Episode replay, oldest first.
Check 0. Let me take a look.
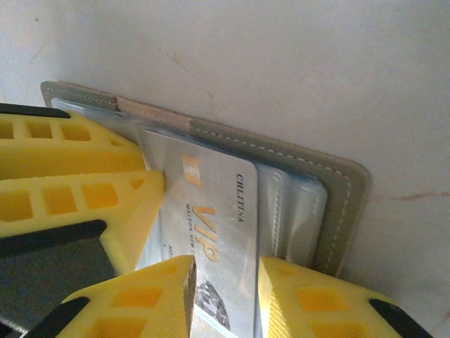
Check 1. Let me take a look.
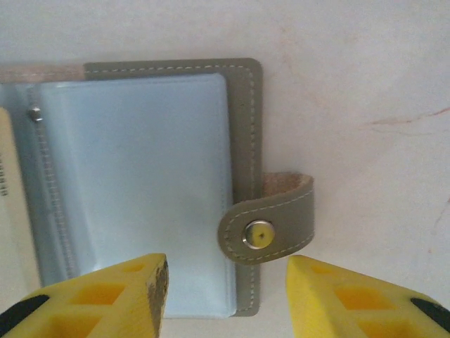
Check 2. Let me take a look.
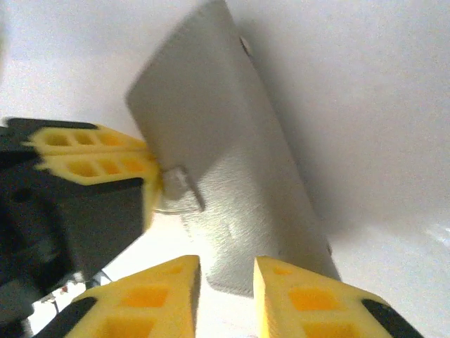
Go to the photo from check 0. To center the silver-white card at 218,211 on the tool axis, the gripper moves 3 mm left and 13 mm up.
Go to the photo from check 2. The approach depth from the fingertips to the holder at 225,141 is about 26 mm.
